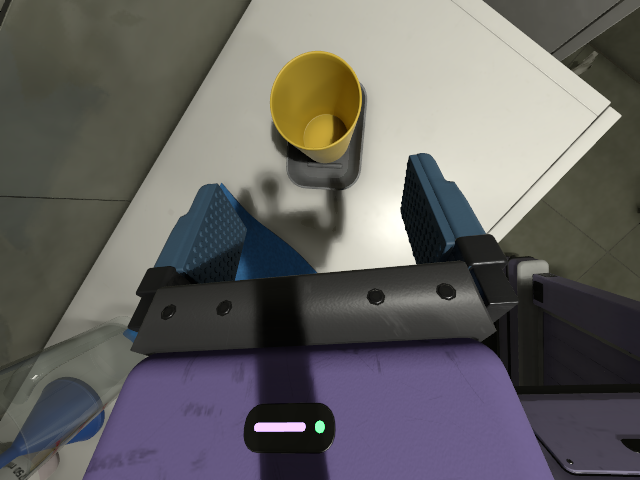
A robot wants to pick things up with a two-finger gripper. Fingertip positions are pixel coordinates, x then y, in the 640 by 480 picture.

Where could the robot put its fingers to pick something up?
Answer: [[292, 153], [361, 128]]

